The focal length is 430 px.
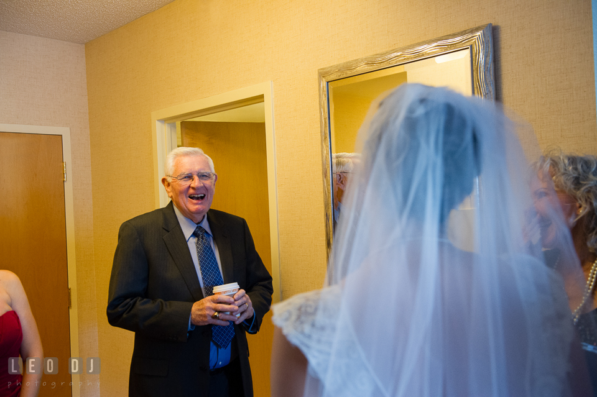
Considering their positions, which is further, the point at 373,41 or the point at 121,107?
the point at 121,107

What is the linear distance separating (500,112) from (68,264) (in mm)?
3270

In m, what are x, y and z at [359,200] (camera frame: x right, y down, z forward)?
(0.12, 0.01, 0.86)

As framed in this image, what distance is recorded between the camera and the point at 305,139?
2.07 m

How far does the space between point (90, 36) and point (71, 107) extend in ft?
1.84

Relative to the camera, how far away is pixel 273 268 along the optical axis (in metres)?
2.25

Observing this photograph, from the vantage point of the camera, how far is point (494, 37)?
1.50 meters

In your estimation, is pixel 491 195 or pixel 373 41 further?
pixel 373 41

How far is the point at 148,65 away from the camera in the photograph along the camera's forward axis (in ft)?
9.48

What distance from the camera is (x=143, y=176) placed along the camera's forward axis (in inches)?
115

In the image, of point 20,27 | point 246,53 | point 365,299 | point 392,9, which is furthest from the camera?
point 20,27

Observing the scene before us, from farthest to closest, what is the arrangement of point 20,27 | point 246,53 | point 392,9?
point 20,27 → point 246,53 → point 392,9

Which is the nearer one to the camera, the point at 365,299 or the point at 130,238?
the point at 365,299

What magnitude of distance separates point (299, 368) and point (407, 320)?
8.9 inches

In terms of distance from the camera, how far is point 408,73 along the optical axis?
1.69 metres

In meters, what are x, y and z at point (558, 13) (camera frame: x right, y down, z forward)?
(0.83, -0.59, 1.36)

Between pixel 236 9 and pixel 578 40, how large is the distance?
66.9 inches

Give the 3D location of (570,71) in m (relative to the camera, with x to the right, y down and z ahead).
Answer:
(0.85, -0.40, 1.33)

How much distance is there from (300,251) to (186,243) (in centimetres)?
57

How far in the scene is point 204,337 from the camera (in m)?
1.76

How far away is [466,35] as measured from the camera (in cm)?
153

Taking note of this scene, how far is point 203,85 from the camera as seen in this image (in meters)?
2.56

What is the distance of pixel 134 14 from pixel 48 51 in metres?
0.85
